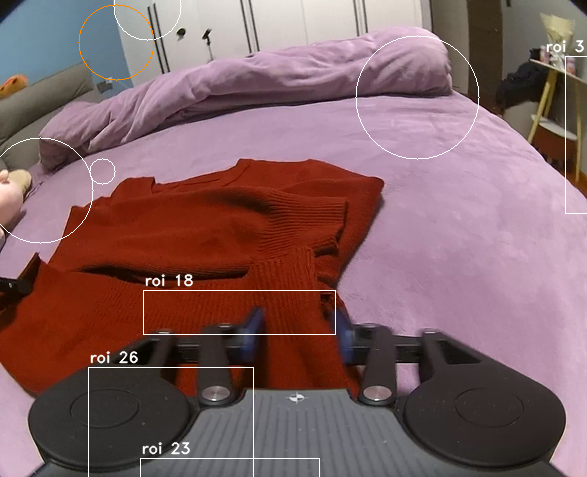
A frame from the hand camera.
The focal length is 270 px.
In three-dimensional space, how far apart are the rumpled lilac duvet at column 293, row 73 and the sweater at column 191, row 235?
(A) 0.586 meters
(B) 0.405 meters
(A)
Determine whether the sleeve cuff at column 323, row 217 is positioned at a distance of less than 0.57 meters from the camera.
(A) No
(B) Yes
(B)
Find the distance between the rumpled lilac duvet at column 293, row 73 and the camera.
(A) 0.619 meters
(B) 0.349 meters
(A)
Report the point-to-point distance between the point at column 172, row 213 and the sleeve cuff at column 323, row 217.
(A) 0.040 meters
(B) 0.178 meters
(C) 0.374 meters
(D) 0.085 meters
(B)
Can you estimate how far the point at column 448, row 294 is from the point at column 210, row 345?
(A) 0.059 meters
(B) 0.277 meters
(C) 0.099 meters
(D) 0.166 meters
(D)
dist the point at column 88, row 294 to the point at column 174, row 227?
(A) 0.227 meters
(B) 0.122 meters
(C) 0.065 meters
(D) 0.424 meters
(B)
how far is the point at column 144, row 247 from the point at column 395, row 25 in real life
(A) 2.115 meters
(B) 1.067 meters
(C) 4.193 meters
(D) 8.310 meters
(A)
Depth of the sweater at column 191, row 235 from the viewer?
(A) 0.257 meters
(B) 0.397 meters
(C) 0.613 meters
(A)
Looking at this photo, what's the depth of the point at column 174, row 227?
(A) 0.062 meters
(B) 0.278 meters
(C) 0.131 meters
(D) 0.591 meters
(B)
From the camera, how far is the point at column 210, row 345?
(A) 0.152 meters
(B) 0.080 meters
(B)
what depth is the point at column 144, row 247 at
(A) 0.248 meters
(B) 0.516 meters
(A)
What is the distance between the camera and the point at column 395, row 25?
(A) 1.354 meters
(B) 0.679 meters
(A)
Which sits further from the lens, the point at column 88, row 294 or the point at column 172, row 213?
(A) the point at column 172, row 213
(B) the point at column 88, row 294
(A)
